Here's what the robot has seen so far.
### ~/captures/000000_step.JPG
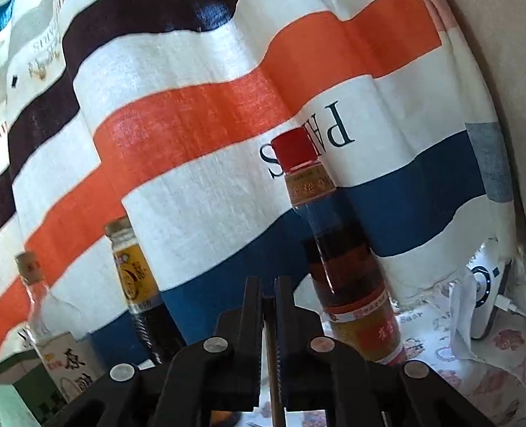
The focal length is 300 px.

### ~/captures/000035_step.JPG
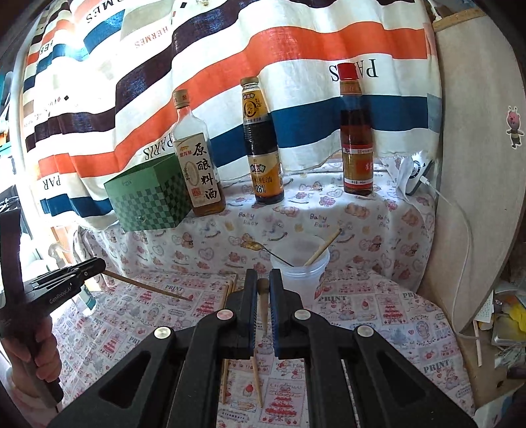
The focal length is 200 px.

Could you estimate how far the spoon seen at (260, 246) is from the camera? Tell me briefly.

0.399 m.

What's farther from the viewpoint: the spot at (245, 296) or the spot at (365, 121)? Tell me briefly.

The spot at (365, 121).

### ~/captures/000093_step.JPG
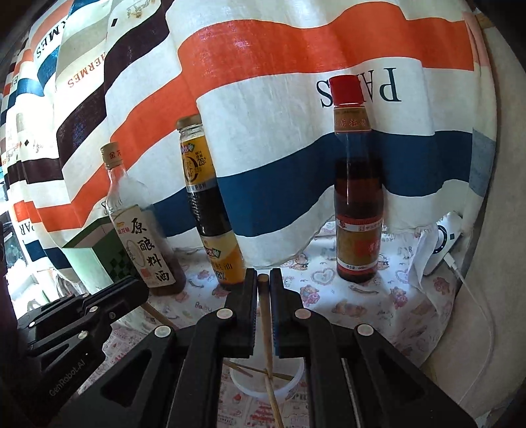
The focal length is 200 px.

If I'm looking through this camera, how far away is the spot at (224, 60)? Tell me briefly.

About 0.125 m from the camera.

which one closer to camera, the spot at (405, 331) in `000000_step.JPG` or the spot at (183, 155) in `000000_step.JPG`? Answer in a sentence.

The spot at (183, 155) in `000000_step.JPG` is closest.

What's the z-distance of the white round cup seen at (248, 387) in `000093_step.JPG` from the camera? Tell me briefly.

0.186 m, roughly.

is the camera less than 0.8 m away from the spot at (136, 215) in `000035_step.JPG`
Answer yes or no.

Yes

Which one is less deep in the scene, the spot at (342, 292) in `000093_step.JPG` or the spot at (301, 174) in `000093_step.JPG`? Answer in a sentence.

The spot at (301, 174) in `000093_step.JPG` is nearer the lens.

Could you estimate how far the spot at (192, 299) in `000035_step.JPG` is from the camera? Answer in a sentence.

I'd estimate 0.388 m.

